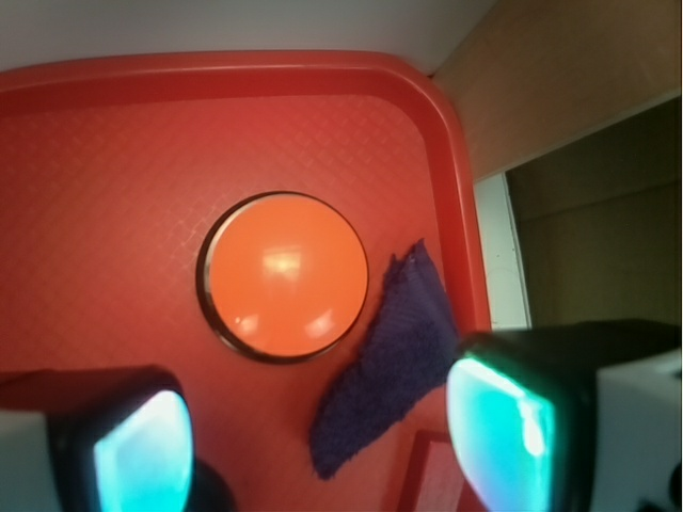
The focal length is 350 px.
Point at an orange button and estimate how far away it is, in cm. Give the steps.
Pixel: (283, 267)
Opposite edges: (197, 276), (367, 276)
Size in the image = 367 - 197 = 170 px
Actual size ≈ 7.8 cm
Distance = focal length × actual size / size in the image = 350 × 7.8 / 170 = 16.1 cm
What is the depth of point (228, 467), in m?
0.177
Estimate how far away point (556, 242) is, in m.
0.226
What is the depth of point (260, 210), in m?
0.160
